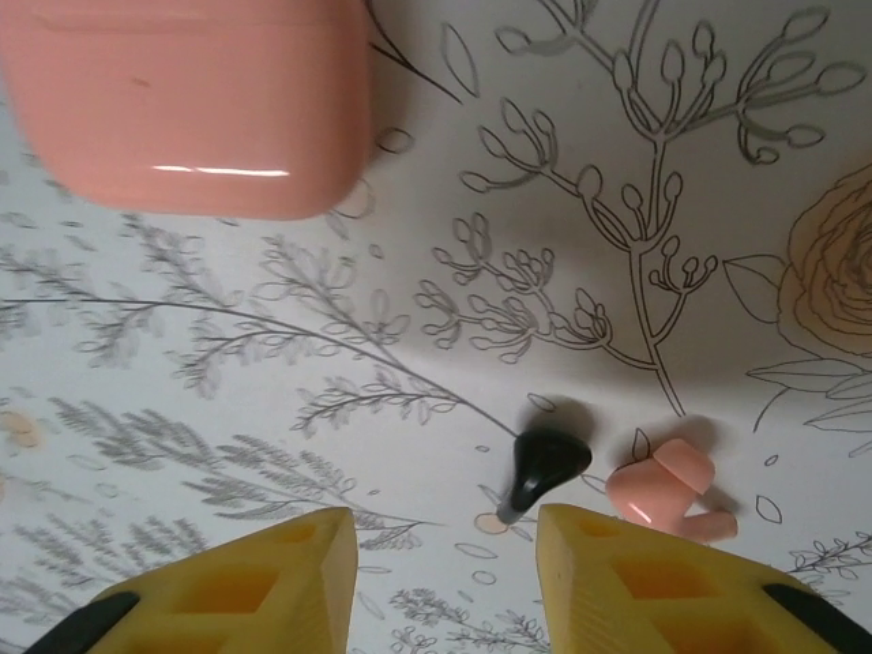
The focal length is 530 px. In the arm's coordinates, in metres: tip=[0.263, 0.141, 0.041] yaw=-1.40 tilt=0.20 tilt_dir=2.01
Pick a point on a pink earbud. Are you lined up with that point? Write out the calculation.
Pink earbud: pixel (664, 493)
Where the gripper would land: (471, 416)
Offset right in the picture: about 0.042 m
Offset up in the picture: about -0.010 m
Picture right, in the arm's axes = (cos(yaw), sin(yaw)) = (cos(-1.40), sin(-1.40)) = (0.170, -0.985)
Picture up, in the arm's axes = (-sin(yaw), cos(yaw)) = (0.985, 0.170)
Move = offset right * picture right + offset up * picture up = 0.042 * (0.170, -0.985) + (-0.010) * (0.985, 0.170) = (-0.003, -0.043) m
Target = tip + move = (0.263, 0.141) + (-0.003, -0.043) = (0.260, 0.098) m
Distance to move = sqrt((-0.003)^2 + (-0.043)^2) = 0.043 m
Lined up (within 0.02 m)? 0.043 >= 0.02, so no
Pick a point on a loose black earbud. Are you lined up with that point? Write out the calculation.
Loose black earbud: pixel (545, 463)
Where the gripper would land: (471, 416)
Offset right in the picture: about 0.017 m
Offset up in the picture: about -0.004 m
Picture right, in the arm's axes = (cos(yaw), sin(yaw)) = (cos(-1.40), sin(-1.40)) = (0.170, -0.985)
Picture up, in the arm's axes = (-sin(yaw), cos(yaw)) = (0.985, 0.170)
Move = offset right * picture right + offset up * picture up = 0.017 * (0.170, -0.985) + (-0.004) * (0.985, 0.170) = (-0.001, -0.017) m
Target = tip + move = (0.263, 0.141) + (-0.001, -0.017) = (0.262, 0.124) m
Distance to move = sqrt((-0.001)^2 + (-0.017)^2) = 0.017 m
Lined up (within 0.02 m)? 0.017 < 0.02, so yes
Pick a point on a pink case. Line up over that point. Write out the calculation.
Pink case: pixel (191, 104)
Where the gripper would land: (471, 416)
Offset right in the picture: about -0.039 m
Offset up in the picture: about 0.069 m
Picture right, in the arm's axes = (cos(yaw), sin(yaw)) = (cos(-1.40), sin(-1.40)) = (0.170, -0.985)
Picture up, in the arm's axes = (-sin(yaw), cos(yaw)) = (0.985, 0.170)
Move = offset right * picture right + offset up * picture up = -0.039 * (0.170, -0.985) + 0.069 * (0.985, 0.170) = (0.061, 0.050) m
Target = tip + move = (0.263, 0.141) + (0.061, 0.050) = (0.324, 0.191) m
Distance to move = sqrt(0.061^2 + 0.050^2) = 0.079 m
Lined up to begin with (within 0.02 m)? 0.079 >= 0.02, so no
